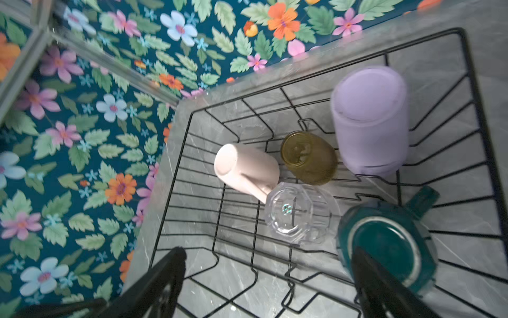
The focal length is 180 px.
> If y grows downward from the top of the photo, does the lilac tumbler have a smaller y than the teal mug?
yes
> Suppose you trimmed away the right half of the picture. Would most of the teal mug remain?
no
